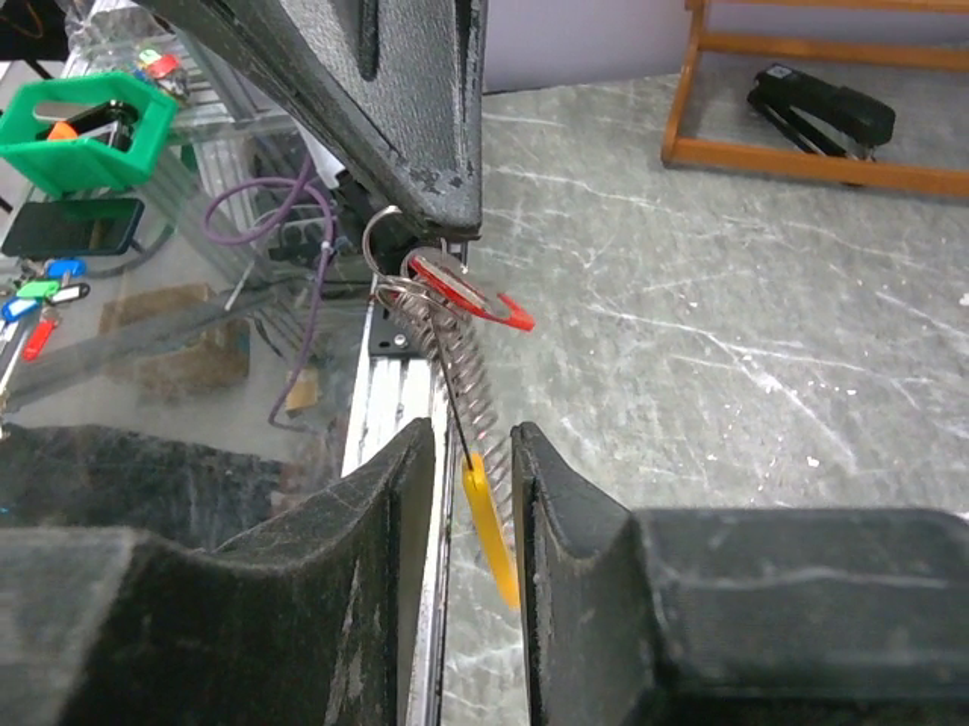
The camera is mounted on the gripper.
Depth-wise, along the approach, the red-headed key at (470, 295) lies in front of the fingers by 0.8 inches.
